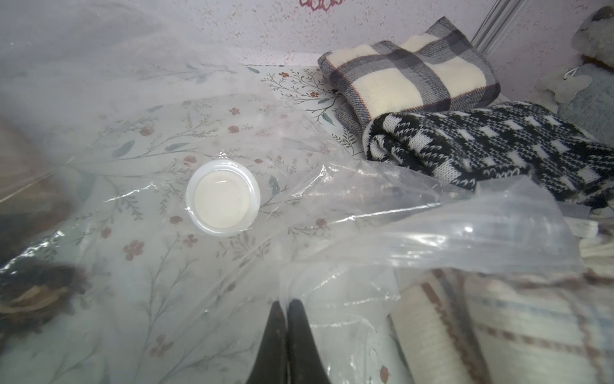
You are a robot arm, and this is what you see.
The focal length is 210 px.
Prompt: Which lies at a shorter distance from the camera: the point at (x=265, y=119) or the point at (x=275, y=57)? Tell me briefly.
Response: The point at (x=265, y=119), it seems.

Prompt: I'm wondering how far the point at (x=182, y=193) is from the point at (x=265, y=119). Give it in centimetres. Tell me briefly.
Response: I get 15.4 cm.

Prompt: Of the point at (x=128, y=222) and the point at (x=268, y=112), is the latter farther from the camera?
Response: yes

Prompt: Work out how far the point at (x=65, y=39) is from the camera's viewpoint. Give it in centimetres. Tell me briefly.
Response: 32.8 cm or so.

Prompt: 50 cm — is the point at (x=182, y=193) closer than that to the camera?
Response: yes

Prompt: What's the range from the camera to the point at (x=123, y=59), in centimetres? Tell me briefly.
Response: The depth is 35.3 cm.

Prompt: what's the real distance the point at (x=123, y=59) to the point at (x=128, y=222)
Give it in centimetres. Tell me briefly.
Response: That's roughly 30.8 cm.

